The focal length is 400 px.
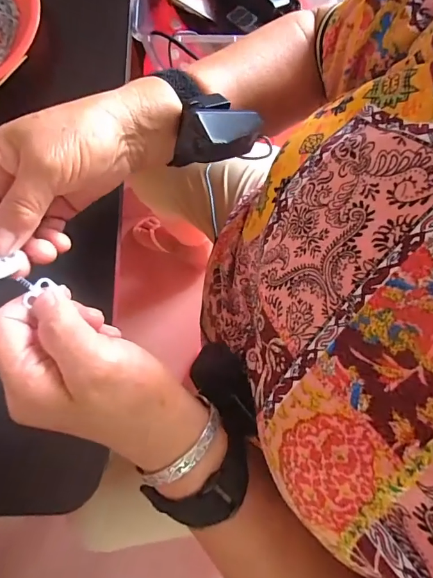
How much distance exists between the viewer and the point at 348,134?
201mm

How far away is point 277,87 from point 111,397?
261 mm

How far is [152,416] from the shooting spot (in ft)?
0.71

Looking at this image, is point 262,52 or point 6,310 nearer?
point 6,310

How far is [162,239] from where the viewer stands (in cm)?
106.5

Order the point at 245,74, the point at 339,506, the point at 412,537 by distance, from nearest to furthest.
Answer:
the point at 412,537, the point at 339,506, the point at 245,74

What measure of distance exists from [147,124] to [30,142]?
7.4 centimetres

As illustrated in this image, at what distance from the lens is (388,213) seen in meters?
0.18

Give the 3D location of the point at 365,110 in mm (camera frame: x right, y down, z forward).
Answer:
(81, -100, 200)

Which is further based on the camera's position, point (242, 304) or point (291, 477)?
point (242, 304)

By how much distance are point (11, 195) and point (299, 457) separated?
0.20 m

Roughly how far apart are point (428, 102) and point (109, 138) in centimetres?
17.7

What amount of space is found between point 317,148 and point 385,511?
0.17 m

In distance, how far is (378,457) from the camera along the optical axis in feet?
0.58

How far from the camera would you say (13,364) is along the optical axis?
203mm

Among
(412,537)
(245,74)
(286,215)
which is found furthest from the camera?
(245,74)

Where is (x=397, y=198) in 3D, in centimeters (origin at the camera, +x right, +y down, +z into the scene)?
(8.4, -4.6, 17.9)

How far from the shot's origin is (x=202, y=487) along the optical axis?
232 millimetres

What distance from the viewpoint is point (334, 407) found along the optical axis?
0.20 meters

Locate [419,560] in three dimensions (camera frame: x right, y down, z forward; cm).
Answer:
(7.7, 9.7, 16.9)

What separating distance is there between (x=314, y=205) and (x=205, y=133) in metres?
0.08

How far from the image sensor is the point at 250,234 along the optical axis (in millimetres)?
280

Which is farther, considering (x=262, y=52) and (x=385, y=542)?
(x=262, y=52)
